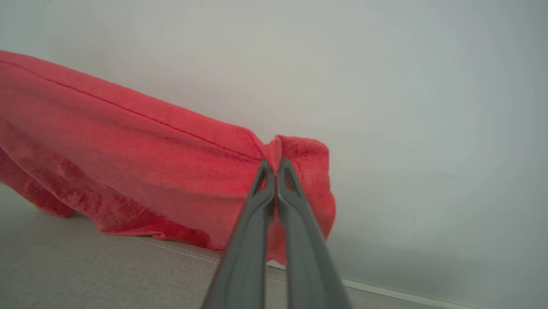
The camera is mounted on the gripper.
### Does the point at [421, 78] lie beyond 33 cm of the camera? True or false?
False.

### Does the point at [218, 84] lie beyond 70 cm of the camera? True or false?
False.

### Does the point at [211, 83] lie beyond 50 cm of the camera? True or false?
False.

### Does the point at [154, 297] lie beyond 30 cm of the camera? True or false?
False.

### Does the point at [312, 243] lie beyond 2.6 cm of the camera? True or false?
True.

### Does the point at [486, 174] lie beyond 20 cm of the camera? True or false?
True.

